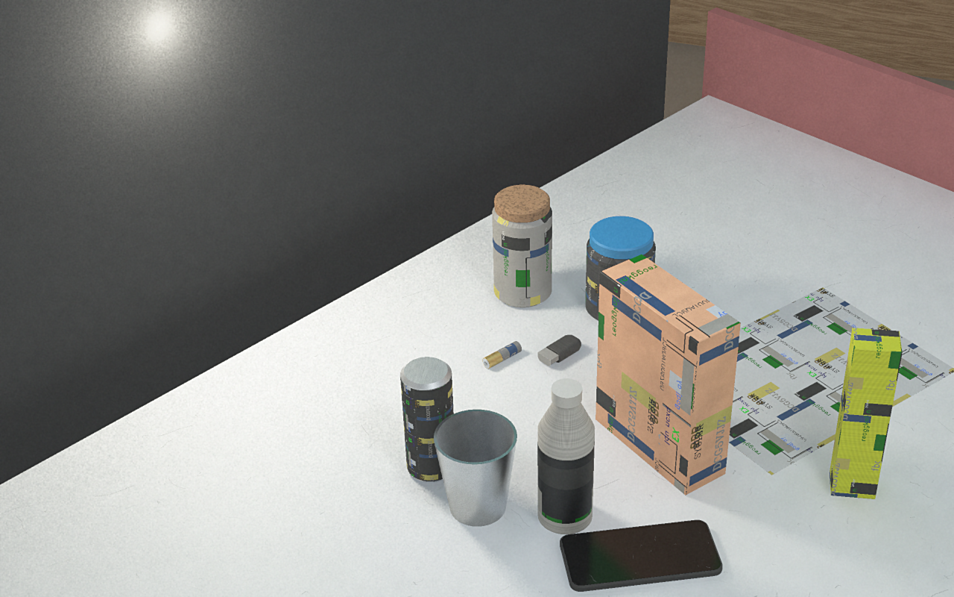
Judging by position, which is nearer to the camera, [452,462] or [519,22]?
[452,462]

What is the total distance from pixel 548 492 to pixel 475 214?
73.8 centimetres

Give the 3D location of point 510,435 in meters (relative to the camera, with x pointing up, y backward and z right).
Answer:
(-0.139, -1.446, 0.034)

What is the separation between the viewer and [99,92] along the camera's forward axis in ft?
5.052

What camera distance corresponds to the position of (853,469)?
4.786 ft

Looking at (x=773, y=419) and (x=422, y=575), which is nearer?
(x=422, y=575)

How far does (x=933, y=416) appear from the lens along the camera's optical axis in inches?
62.32

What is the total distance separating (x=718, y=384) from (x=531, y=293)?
14.99 inches

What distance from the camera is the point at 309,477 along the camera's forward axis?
1529 millimetres

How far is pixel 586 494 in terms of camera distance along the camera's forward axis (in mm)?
1428

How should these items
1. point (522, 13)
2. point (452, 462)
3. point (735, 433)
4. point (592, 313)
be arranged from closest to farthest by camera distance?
1. point (452, 462)
2. point (735, 433)
3. point (592, 313)
4. point (522, 13)

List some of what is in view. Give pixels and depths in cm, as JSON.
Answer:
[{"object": "cup", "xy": [478, 481], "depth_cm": 141.3}, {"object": "battery", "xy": [501, 354], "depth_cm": 167.5}]

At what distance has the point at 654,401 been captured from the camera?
1477 millimetres

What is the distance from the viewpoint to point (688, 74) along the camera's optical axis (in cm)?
421.3

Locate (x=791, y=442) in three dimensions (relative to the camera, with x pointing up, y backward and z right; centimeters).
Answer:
(-15.7, -155.4, 34.3)

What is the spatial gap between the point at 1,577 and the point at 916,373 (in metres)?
1.026

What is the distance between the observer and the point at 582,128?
7.185 ft

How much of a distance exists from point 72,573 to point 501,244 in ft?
2.057
